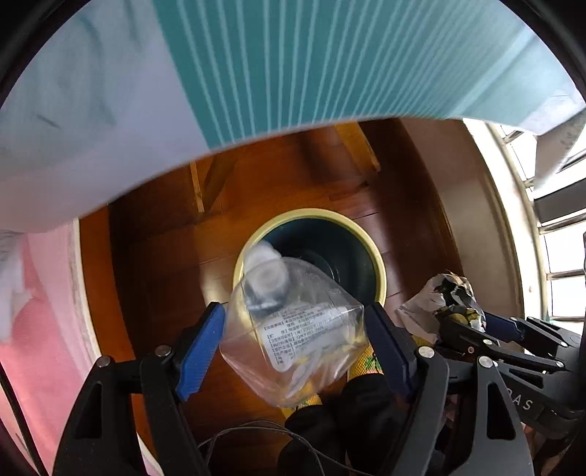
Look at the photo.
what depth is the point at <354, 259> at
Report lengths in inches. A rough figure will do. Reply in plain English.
17 in.
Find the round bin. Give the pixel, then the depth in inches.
<379, 263>, 13 in
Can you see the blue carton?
no
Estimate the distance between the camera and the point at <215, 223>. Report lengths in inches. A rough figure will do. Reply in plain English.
Its depth is about 23 in.
